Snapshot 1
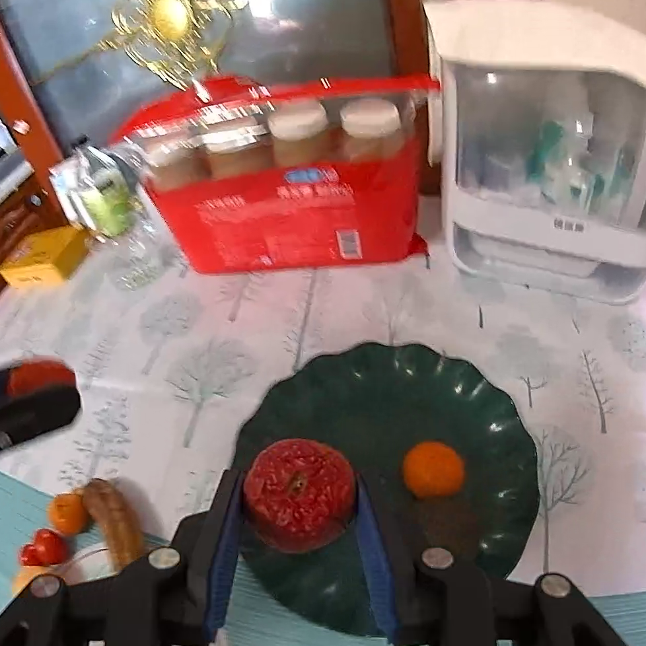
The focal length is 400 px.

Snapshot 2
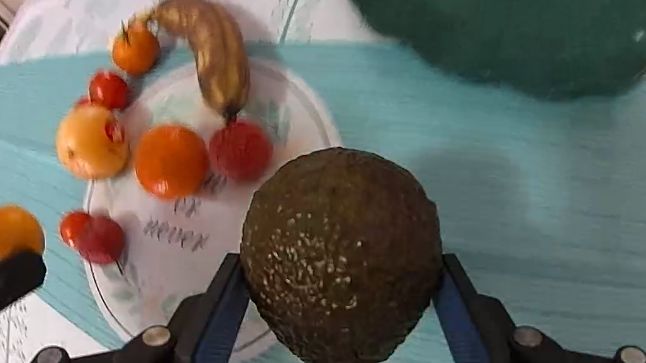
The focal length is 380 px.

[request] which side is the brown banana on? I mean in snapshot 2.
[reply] Left
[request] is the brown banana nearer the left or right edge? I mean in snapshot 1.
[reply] Left
